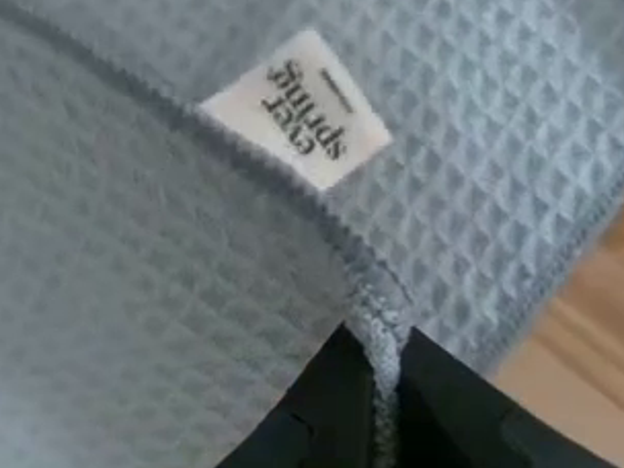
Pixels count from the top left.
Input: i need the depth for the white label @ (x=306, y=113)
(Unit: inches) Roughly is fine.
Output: Around 7 inches.
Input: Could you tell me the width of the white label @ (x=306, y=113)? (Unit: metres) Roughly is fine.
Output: My estimate is 0.03 metres.
